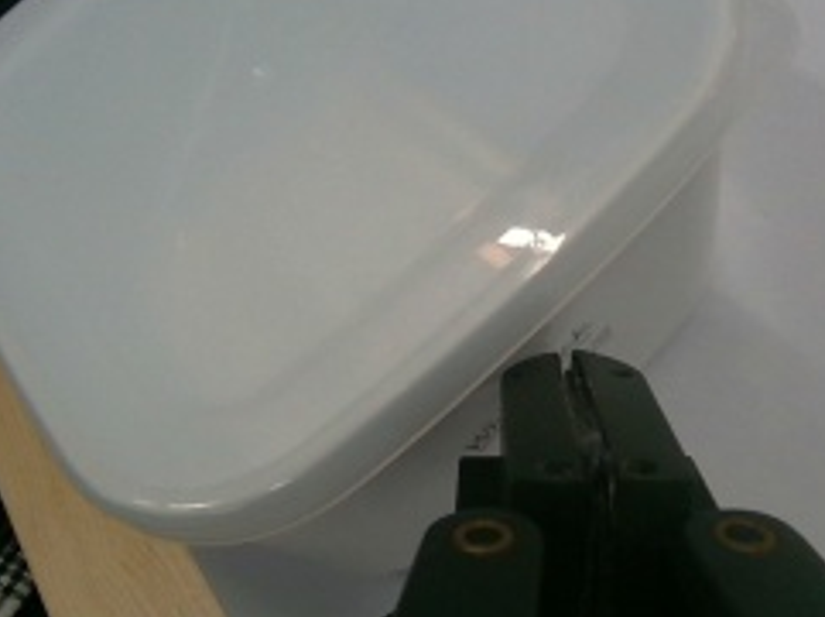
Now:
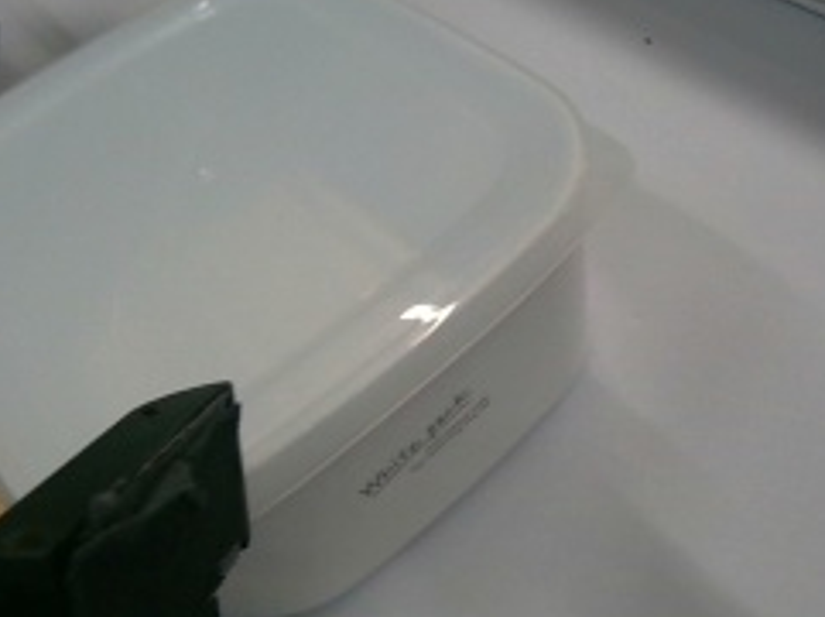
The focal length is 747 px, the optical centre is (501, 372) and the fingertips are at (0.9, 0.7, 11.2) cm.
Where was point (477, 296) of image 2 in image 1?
[601, 213]
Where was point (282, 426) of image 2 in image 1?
[377, 384]
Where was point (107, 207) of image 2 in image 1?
[156, 121]
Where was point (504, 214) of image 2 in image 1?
[631, 106]
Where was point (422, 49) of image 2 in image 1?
out of view
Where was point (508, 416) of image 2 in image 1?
[632, 343]
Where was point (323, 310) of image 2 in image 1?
[412, 238]
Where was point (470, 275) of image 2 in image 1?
[590, 187]
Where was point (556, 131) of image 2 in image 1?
out of view
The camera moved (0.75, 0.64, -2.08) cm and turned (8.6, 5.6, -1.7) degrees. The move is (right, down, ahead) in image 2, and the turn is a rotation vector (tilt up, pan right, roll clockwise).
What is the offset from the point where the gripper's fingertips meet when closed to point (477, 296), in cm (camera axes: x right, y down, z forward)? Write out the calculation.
Match in image 1: (601, 213)
Lens distortion: small
Without the rotation = (601, 213) rotated by (-8.6, -5.6, 1.7) degrees = (529, 330)
Shift in x = 529 - 477 = 52 px
Pixels from centre = 529 - 501 = 28 px
Depth = (focal length * move right - pixels from centre * move ahead) / shift = (747 * 0.75 - 28 * (-2.08)) / 52 = (560.25 - (-58.24)) / 52 = 618.49 / 52 = 11.9 cm
Right of the camera = (x - centre x) * depth / focal length = (477 - 501) * 11.9 / 747 = -0.4 cm
Down from the camera = (y - centre y) * depth / focal length = (296 - 372) * 11.9 / 747 = -1.2 cm
Offset = (right, down, depth) - fingertips = (-0.4, -1.2, 11.9) - (0.9, 0.7, 11.2) = (-1.3, -1.9, 0.7) cm
If I closed now, would that point be between the fingertips? maybe
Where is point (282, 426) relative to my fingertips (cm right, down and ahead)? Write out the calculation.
Match in image 1: (377, 384)
Lens distortion: small
Without the rotation = (377, 384) rotated by (-8.6, -5.6, 1.7) degrees = (296, 494)
Shift in y = 494 - 426 = 68 px
Pixels from centre = 494 - 372 = 122 px
Depth = (focal length * move down - pixels from centre * move ahead) / shift = (747 * 0.64 - 122 * (-2.08)) / 68 = (478.08 - (-253.76)) / 68 = 731.84 / 68 = 10.8 cm
Right of the camera = (x - centre x) * depth / focal length = (282 - 501) * 10.8 / 747 = -3.2 cm
Down from the camera = (y - centre y) * depth / focal length = (426 - 372) * 10.8 / 747 = 0.8 cm
Offset = (right, down, depth) - fingertips = (-3.2, 0.8, 10.8) - (0.9, 0.7, 11.2) = (-4.1, 0.1, -0.4) cm
If I closed now, would that point be between the fingertips? maybe
